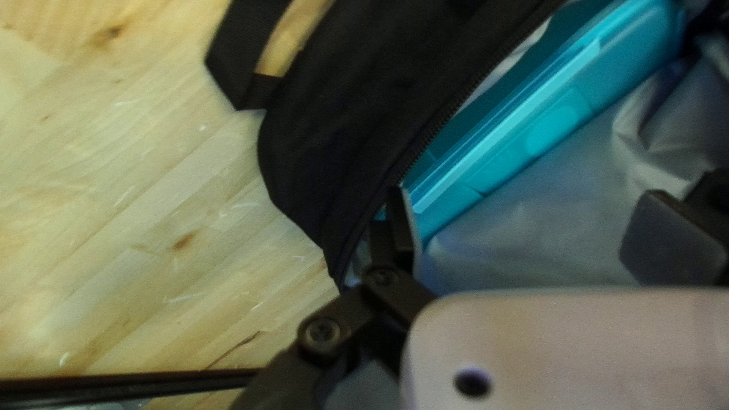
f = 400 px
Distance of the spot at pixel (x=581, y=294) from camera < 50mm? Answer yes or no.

no

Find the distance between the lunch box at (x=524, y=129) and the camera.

~236mm

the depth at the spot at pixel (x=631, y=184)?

~238mm

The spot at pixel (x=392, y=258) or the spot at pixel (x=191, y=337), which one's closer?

the spot at pixel (x=392, y=258)

